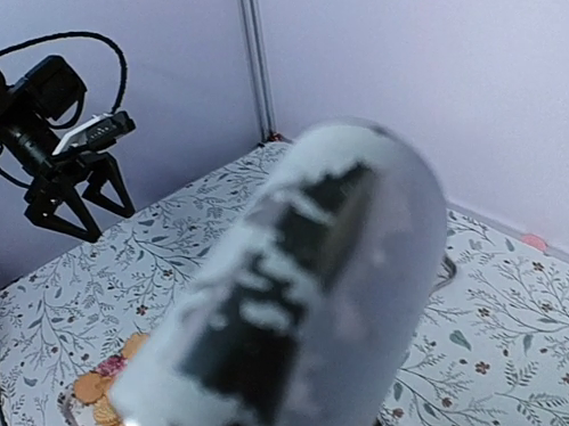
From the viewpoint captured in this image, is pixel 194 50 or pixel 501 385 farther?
pixel 194 50

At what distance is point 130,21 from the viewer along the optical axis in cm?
60.7

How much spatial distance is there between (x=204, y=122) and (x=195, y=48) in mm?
162

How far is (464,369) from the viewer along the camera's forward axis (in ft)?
1.223

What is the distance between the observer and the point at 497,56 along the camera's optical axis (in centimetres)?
44.3

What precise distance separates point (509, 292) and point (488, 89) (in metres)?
0.280

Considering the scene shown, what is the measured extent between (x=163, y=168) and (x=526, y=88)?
67.9cm

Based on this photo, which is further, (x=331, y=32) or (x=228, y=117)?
(x=228, y=117)

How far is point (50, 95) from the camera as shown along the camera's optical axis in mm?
395

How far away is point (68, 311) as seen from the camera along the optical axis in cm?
51.0

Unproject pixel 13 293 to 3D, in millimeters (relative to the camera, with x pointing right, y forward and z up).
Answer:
(-465, 548, -143)

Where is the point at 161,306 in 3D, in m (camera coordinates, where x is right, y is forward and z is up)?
(-0.169, 0.507, -0.130)

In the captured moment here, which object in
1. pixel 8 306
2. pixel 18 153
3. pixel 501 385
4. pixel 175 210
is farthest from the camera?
pixel 175 210

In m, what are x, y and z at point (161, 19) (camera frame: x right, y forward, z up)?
(-0.234, 0.646, 0.363)

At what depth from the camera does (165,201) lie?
2.361 feet

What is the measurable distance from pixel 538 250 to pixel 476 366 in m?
0.239

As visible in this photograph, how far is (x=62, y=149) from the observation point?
0.380m

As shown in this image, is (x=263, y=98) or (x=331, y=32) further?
(x=263, y=98)

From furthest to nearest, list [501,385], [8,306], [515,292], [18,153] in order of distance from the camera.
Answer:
1. [8,306]
2. [515,292]
3. [18,153]
4. [501,385]

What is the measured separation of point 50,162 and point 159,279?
0.247m

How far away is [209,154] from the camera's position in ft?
2.776

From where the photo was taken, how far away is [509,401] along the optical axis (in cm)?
32.9

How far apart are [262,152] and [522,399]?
0.672 m
